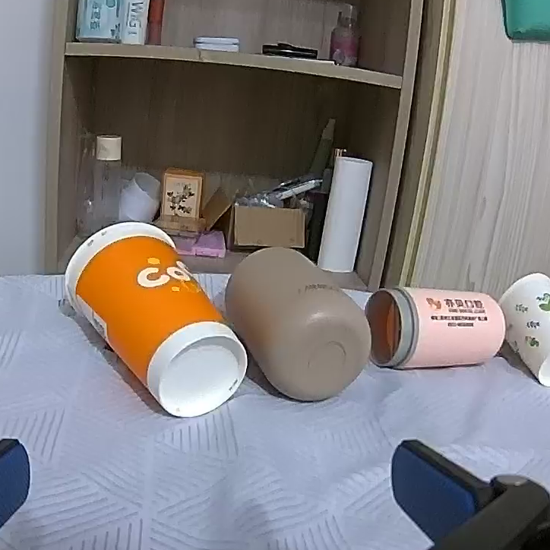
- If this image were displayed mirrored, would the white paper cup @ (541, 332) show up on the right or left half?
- Left
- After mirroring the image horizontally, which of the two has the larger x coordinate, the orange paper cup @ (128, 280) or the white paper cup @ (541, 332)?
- The orange paper cup
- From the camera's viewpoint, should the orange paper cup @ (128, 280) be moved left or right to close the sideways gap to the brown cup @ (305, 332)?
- Right
